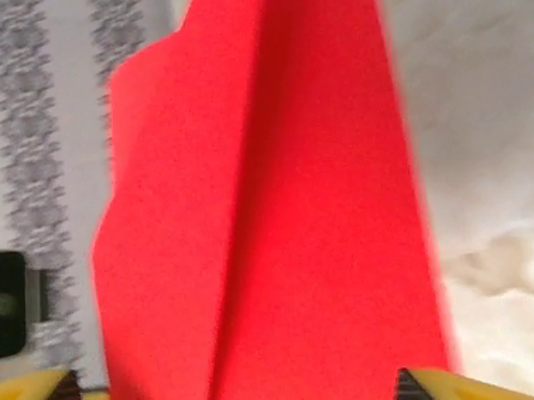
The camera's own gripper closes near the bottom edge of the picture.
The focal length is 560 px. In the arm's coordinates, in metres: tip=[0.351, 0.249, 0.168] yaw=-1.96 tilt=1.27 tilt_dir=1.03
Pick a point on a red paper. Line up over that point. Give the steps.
Red paper: at (266, 281)
Spot straight below the gripper: right of the picture
Error right in the picture ≈ -0.042 m
Error up in the picture ≈ -0.003 m
Picture right, in the arm's axes = (cos(yaw), sin(yaw)) = (cos(-1.96), sin(-1.96)) = (-0.379, -0.925)
Picture up, in the arm's axes = (-sin(yaw), cos(yaw)) = (0.925, -0.379)
Move = error right · picture right + error up · picture up = -0.042 · (-0.379, -0.925) + (-0.003) · (0.925, -0.379) = (0.013, 0.040) m
Goal = tip + move = (0.351, 0.249) + (0.013, 0.040) = (0.364, 0.289) m
Distance to move = √(0.013² + 0.040²) = 0.042 m
Already lined up (within 0.02 m)? 0.042 ≥ 0.02, so no
